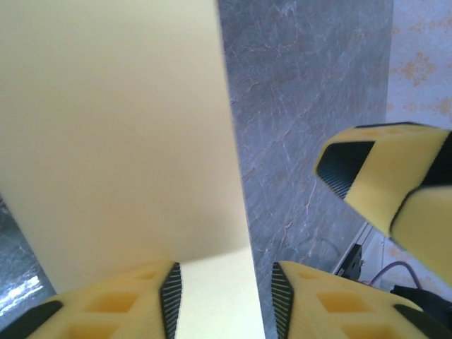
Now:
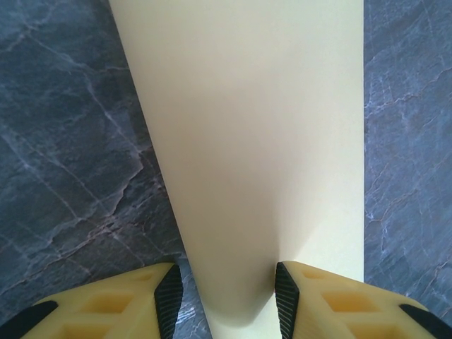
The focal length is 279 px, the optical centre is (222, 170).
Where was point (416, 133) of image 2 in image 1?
[243, 126]
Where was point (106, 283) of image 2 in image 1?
on the gripper
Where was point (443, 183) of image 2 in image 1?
[273, 162]
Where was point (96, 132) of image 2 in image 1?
out of view
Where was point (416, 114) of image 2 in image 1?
[240, 114]
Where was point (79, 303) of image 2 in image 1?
on the gripper
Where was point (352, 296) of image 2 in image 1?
on the gripper
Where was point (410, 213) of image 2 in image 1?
[253, 185]
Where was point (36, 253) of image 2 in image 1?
out of view
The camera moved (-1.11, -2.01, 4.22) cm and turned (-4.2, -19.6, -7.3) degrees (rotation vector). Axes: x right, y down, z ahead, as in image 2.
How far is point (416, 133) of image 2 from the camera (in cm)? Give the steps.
Same point in image 1: (243, 126)
Lens distortion: small
Without the rotation = (243, 126) rotated by (4.2, 19.6, 7.3) degrees = (354, 109)
Parallax in x = 354 - 416 = -62 px
Pixels from centre = 354 - 222 = 132 px
Depth = (focal length * move right - pixels from centre * move ahead) / parallax = (279 * (-1.11) - 132 * 4.22) / (-62) = (-309.69 - 557.04) / (-62) = -866.73 / (-62) = 14.0 cm
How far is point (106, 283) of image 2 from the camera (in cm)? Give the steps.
Same point in image 1: it moves with the camera, so can't triangulate
Depth by eye ~ 7.3 cm
